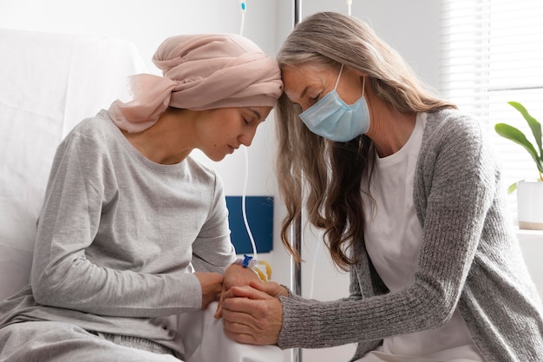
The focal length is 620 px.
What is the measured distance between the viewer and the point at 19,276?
1.43 meters

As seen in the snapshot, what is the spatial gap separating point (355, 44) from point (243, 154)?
1.39m

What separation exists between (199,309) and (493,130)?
1652 mm

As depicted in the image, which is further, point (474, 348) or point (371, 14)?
point (371, 14)

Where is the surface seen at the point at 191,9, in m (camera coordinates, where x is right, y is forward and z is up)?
(-0.32, 2.52, 0.69)

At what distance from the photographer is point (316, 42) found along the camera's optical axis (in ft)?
4.69

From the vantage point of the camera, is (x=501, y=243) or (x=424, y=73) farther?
(x=424, y=73)

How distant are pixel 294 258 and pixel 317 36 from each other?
646 mm

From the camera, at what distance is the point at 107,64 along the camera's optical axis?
1.70 m

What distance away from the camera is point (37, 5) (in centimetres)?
201

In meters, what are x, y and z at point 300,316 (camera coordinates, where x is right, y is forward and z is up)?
(0.06, 1.32, -0.29)

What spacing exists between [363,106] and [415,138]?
0.14 meters

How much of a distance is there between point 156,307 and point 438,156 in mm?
671

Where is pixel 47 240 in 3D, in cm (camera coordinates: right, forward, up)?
(-43, 119, -11)

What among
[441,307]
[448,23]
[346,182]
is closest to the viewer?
[441,307]

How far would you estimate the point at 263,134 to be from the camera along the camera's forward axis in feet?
9.50

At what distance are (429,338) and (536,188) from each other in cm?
103

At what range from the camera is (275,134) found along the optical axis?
1716mm

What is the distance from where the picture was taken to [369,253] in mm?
1565

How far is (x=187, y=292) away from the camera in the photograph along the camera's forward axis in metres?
1.33

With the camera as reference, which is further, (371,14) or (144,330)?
(371,14)

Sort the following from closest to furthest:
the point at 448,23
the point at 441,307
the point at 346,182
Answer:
1. the point at 441,307
2. the point at 346,182
3. the point at 448,23

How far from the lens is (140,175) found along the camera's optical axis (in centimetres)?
135
